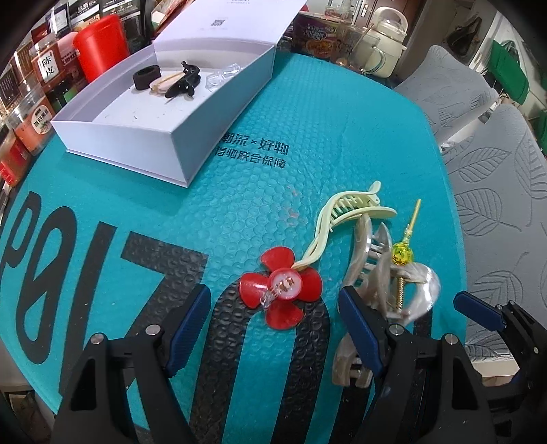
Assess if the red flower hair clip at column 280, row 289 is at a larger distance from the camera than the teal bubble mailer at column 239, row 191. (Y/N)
N

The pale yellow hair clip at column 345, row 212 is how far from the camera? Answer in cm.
About 15.0 centimeters.

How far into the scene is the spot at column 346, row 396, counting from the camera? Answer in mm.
The spot at column 346, row 396 sits about 110 millimeters away.

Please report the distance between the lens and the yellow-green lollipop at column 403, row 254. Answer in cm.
Somewhere near 13.7 centimeters.

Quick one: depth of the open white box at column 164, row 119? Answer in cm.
It's 18.9 centimeters away.

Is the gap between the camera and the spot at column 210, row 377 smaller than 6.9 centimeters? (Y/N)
N

